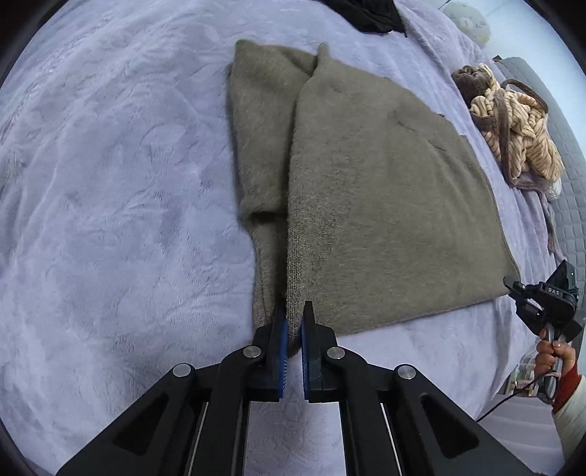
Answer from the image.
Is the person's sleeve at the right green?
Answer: No, the sleeve at the right is red.
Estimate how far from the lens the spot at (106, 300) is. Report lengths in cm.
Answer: That's 10.0 centimetres.
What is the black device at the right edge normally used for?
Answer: It is used for gripping and moving things.
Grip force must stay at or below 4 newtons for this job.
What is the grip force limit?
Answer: The grip force limit is 4 newtons.
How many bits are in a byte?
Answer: Eight bits
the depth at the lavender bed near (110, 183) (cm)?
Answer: It's roughly 11.0 centimetres from the lens.
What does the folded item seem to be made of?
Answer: Soft fabric
